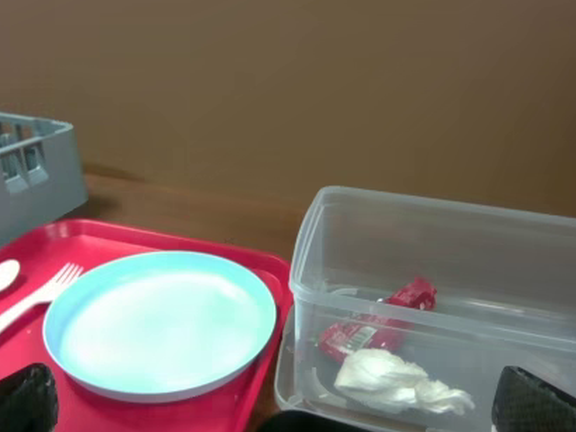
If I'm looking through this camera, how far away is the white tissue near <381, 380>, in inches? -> roughly 12 in
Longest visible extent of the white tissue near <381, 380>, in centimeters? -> roughly 8 cm
